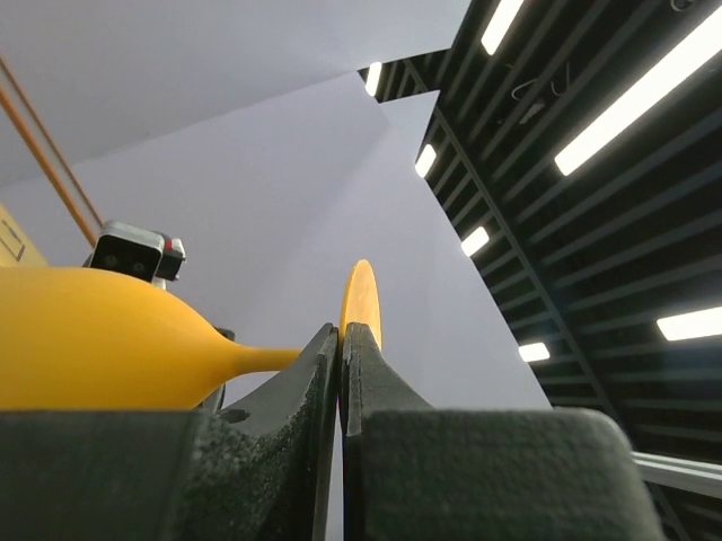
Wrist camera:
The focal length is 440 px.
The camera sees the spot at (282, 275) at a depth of ninety-six centimetres.
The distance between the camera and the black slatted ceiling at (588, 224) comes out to two hundred thirty-three centimetres.
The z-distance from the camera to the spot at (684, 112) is one hundred sixty-eight centimetres.
